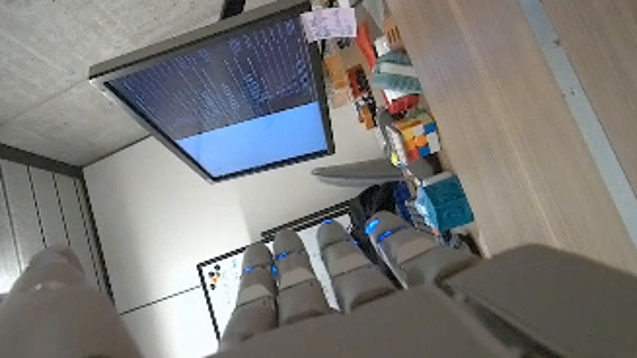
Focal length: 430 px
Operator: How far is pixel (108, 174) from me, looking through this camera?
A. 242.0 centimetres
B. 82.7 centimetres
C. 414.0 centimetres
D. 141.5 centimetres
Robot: A
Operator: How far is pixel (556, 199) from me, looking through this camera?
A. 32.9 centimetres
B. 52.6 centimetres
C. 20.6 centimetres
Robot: A
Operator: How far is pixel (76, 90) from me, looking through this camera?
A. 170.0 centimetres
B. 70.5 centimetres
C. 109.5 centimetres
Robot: A
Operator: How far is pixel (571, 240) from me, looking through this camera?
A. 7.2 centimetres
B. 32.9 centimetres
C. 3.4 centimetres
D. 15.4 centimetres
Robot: B
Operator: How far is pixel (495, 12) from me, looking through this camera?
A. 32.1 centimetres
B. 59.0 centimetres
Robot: A
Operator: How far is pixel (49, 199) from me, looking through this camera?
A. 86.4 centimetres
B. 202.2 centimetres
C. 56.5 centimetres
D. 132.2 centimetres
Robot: B
